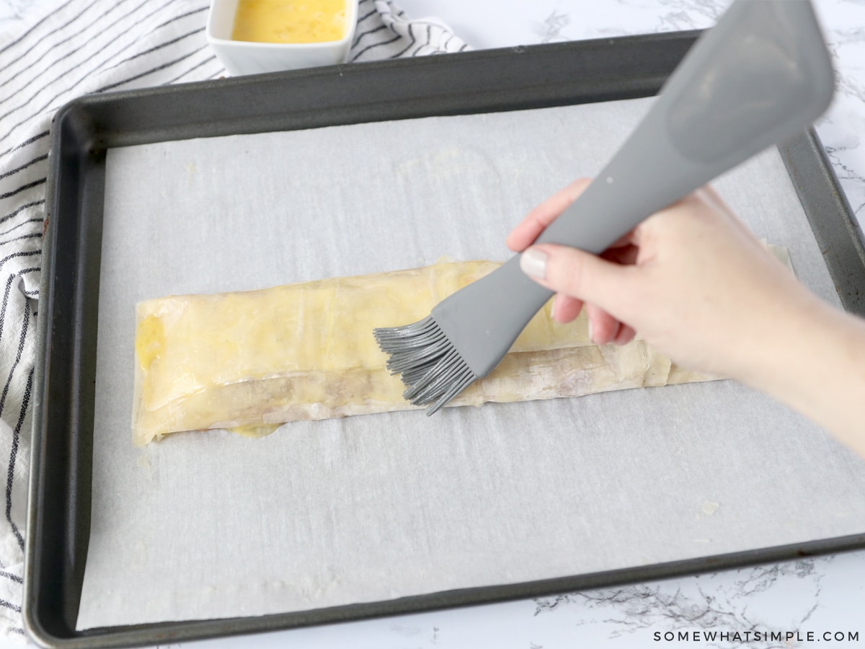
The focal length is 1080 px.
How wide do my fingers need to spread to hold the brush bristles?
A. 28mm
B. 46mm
B
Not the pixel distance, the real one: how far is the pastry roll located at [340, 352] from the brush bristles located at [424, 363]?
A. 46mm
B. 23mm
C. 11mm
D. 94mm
A
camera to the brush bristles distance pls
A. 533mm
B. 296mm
A
